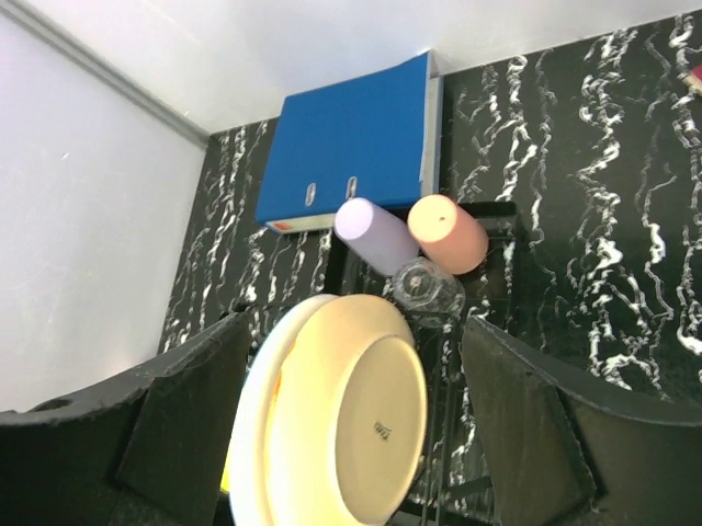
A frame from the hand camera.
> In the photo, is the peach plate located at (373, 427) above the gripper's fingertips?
Nope
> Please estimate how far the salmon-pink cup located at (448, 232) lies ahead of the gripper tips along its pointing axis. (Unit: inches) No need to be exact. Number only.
11
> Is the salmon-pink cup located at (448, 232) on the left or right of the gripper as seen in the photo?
right
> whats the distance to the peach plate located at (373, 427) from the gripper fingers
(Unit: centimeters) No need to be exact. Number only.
19
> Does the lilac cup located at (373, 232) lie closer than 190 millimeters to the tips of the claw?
Nope
